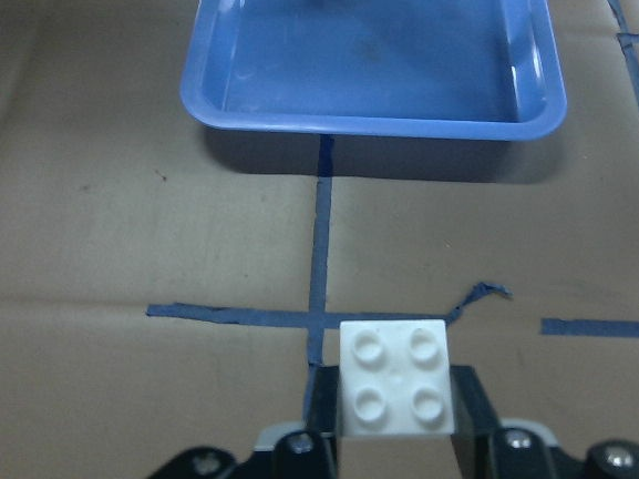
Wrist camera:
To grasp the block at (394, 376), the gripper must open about 3.1 cm.
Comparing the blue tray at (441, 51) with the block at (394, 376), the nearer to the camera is the block.
